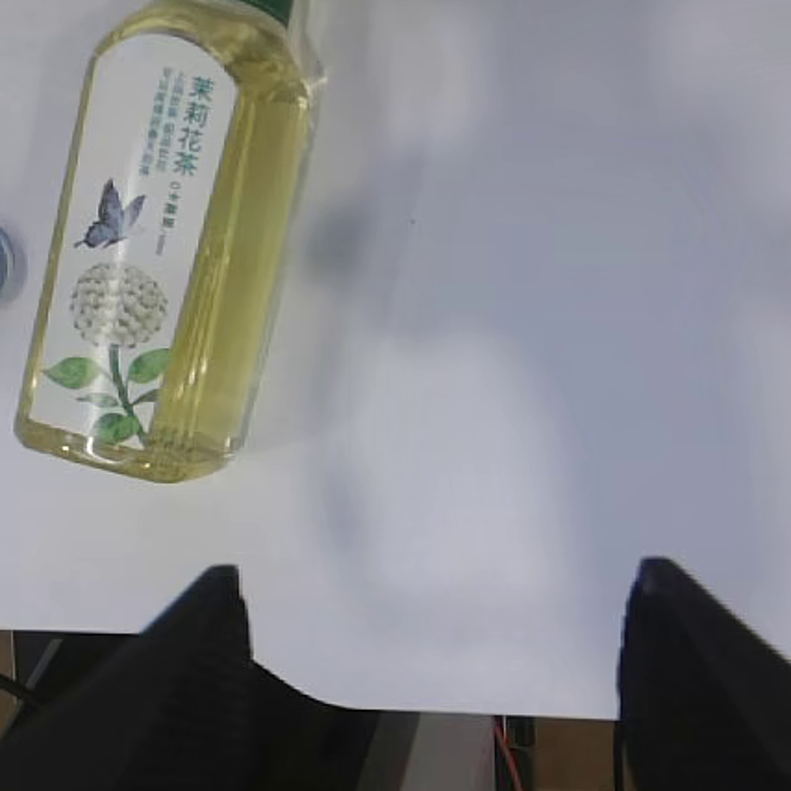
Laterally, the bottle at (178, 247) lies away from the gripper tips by 69 millimetres to the left.
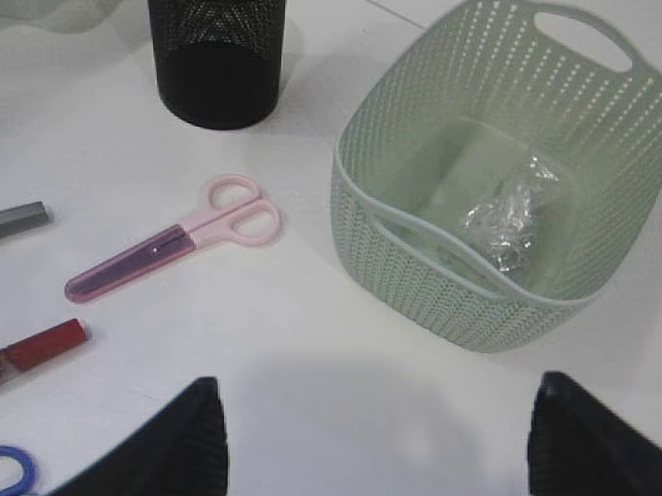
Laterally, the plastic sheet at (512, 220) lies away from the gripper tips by 84 millimetres to the right.
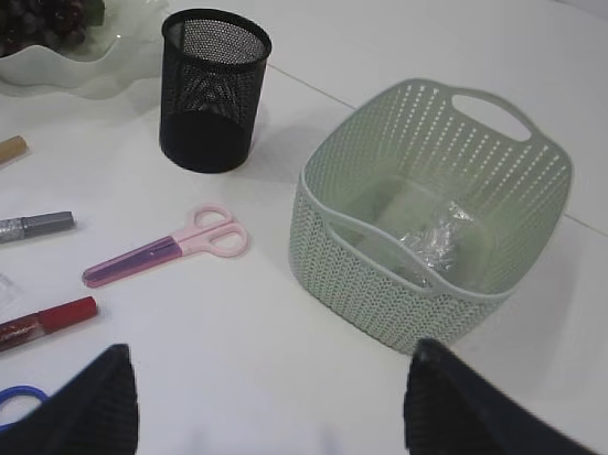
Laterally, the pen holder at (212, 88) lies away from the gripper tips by 35 millimetres to the left.
